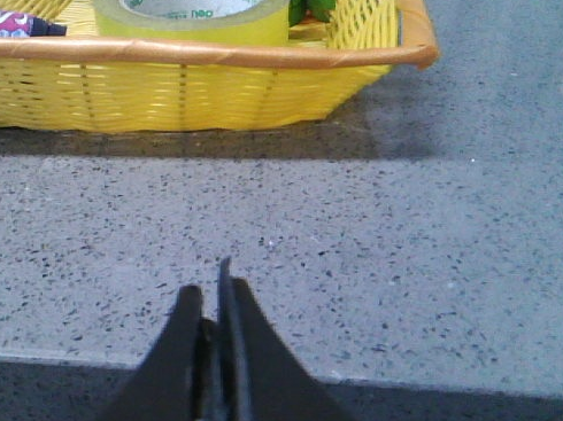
Need to move the gripper away from the basket located at (84, 80) — which way sideways should it go?
Right
Approaching the basket located at (84, 80): gripper up or down in frame?
Up
If the camera-carrying gripper advances 80 mm, do the fingertips stop short of the point even with the basket located at (84, 80)? (Y/N)
Y
